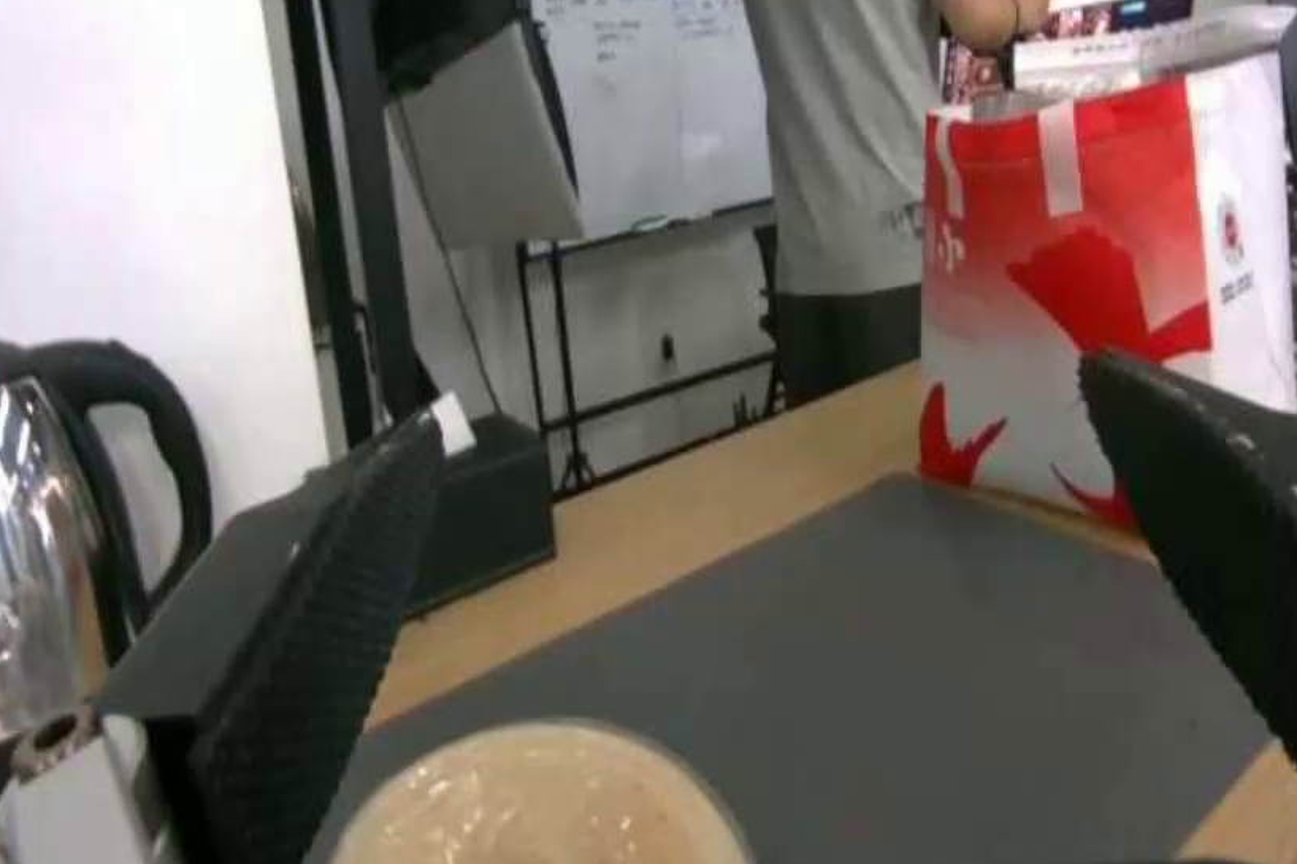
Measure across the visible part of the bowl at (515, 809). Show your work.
Real span ≈ 17.2 cm
Opposite edges: (360, 809), (719, 809)
Span in pixels = 719 - 360 = 359 px
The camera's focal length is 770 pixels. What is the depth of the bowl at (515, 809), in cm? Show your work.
Depth = focal length × real span / span in pixels = 770 × 17.2 / 359 = 36.9 cm
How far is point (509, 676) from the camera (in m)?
0.596
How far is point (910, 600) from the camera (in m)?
0.621
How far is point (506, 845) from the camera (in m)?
0.379
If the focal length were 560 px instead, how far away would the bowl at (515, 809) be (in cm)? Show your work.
Depth = focal length × real span / span in pixels = 560 × 17.2 / 359 = 26.8 cm
